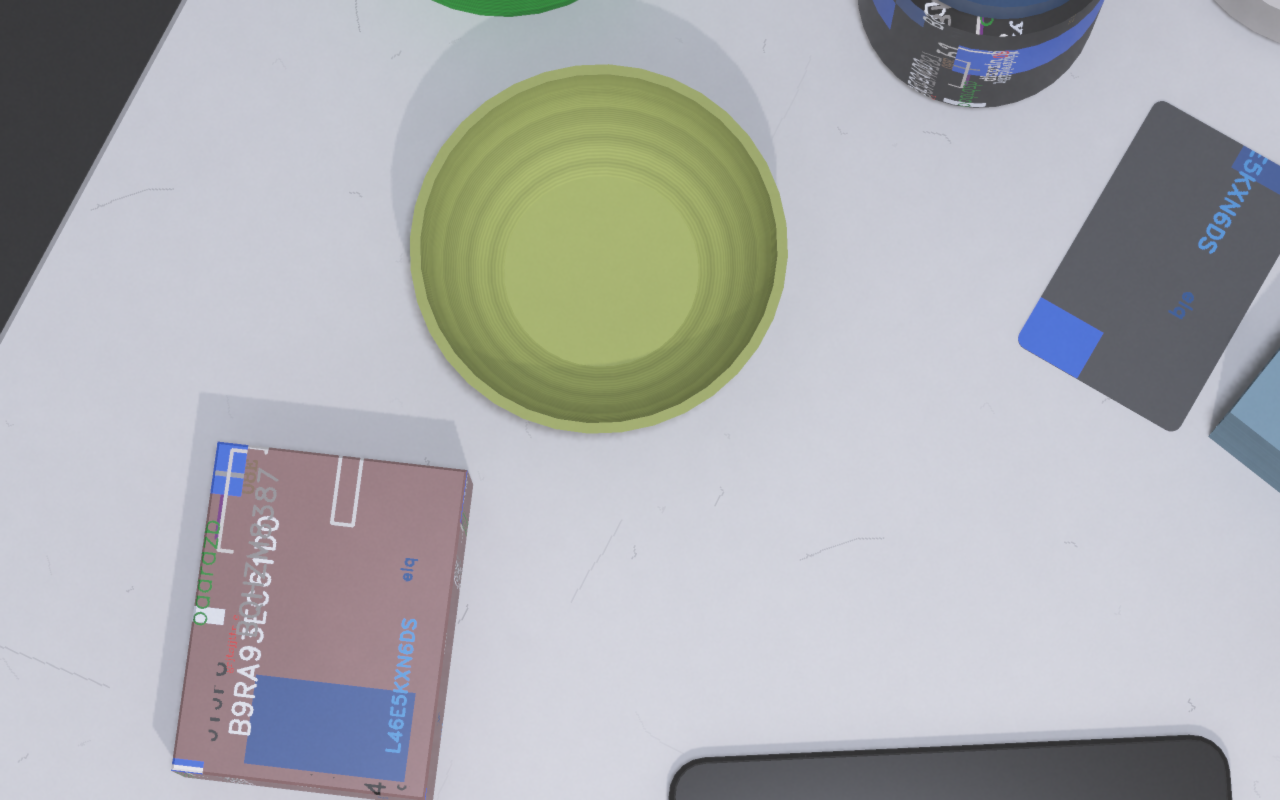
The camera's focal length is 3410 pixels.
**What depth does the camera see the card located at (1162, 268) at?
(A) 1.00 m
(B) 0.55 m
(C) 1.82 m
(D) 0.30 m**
(A)

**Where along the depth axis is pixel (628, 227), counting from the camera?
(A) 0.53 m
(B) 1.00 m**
(B)

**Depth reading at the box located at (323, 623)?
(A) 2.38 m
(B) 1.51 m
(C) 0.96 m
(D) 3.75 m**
(C)

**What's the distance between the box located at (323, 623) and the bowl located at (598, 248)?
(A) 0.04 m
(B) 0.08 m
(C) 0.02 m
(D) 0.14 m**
(D)

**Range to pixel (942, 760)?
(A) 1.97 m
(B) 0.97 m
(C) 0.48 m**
(B)

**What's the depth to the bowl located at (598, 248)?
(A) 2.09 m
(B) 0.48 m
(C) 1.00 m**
(C)

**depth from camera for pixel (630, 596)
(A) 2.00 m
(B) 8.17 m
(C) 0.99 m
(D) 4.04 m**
(C)

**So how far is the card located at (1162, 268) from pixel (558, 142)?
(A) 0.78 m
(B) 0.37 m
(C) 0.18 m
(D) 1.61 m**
(C)

